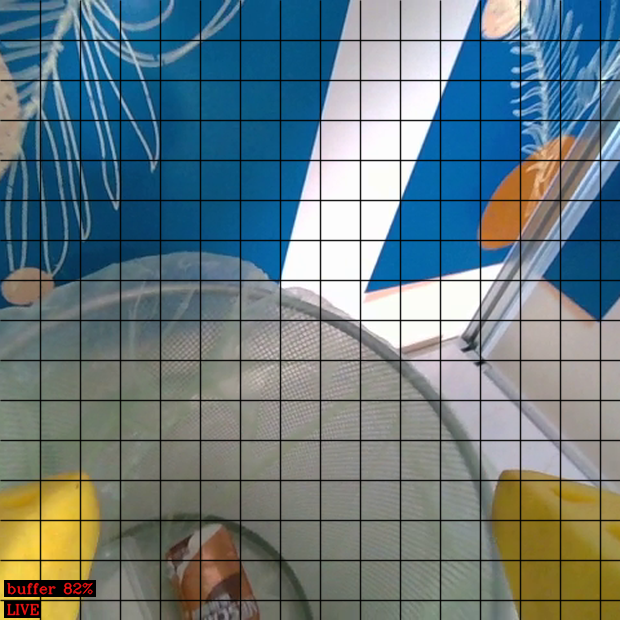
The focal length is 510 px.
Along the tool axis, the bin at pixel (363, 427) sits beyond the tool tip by 18.6 cm.
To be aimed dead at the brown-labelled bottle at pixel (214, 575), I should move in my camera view down.
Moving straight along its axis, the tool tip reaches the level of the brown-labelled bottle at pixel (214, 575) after 19.7 cm.
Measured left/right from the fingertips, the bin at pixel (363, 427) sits 4.5 cm to the right.
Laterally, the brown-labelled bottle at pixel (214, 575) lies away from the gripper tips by 5.9 cm to the left.
